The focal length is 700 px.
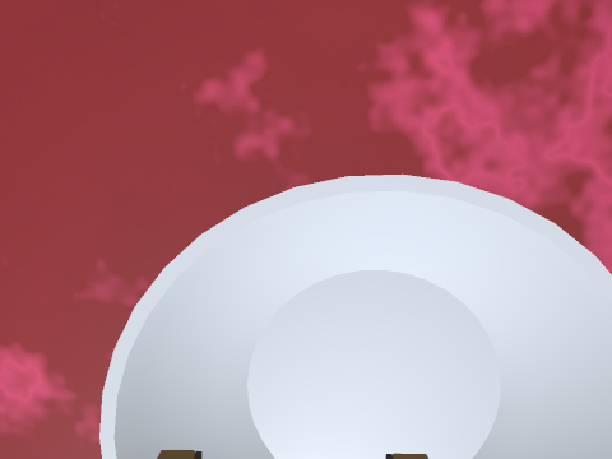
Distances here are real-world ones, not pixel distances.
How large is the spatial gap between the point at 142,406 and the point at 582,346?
0.094 m

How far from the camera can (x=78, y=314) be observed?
17.0 cm

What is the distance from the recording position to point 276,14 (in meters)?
0.152

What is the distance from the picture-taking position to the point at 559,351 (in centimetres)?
15.3

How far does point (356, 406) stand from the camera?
169 millimetres

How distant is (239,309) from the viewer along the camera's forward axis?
0.158 m

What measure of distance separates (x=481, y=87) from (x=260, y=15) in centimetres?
5.1

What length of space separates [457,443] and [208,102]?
0.328 feet

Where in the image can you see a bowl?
(385, 335)

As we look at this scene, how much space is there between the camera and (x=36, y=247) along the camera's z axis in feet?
0.547

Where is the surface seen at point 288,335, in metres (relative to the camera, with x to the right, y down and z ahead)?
(-0.004, 0.025, 0.165)

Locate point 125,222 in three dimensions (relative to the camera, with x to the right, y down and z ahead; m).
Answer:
(-0.042, -0.002, 0.164)

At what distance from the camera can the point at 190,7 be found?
0.152m

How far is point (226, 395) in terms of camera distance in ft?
0.545

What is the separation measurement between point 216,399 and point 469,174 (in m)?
0.079
